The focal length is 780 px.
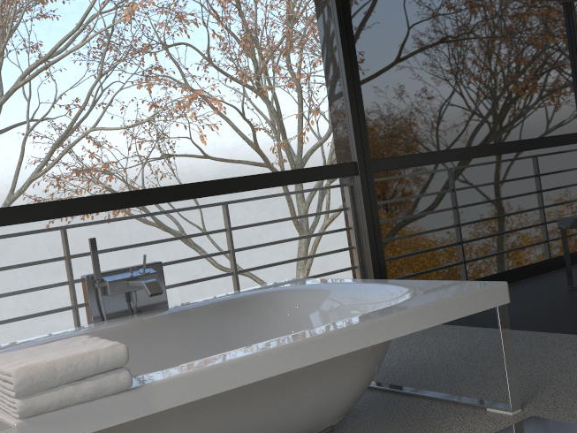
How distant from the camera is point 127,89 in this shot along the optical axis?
5989mm

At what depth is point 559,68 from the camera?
4.10 metres

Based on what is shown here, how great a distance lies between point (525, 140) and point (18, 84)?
46.2ft

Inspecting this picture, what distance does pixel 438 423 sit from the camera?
3072mm

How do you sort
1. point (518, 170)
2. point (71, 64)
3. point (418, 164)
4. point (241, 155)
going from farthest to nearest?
1. point (241, 155)
2. point (71, 64)
3. point (418, 164)
4. point (518, 170)

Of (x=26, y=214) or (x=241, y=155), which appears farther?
(x=241, y=155)

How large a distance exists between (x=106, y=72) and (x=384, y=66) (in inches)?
510

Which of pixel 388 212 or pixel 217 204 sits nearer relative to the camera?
pixel 388 212

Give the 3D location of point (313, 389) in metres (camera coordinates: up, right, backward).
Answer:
(-0.62, 0.09, -2.81)

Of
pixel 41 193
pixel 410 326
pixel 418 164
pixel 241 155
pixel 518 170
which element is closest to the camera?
pixel 410 326

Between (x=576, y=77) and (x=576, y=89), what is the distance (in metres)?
0.06

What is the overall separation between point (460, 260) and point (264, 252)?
215cm

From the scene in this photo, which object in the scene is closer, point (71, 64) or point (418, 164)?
point (418, 164)

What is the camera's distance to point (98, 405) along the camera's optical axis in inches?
79.9

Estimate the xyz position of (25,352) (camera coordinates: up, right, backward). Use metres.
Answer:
(-0.38, -0.74, -2.14)

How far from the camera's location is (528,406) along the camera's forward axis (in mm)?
3147

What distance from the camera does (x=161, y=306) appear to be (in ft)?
12.1

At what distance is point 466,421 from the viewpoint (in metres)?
3.06

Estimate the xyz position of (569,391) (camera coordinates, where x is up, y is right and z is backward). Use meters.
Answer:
(-0.71, 1.14, -3.29)

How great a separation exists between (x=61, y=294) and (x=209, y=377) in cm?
338

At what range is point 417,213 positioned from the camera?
498 cm

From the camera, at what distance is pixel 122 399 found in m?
2.07

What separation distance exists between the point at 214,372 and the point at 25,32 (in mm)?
4147
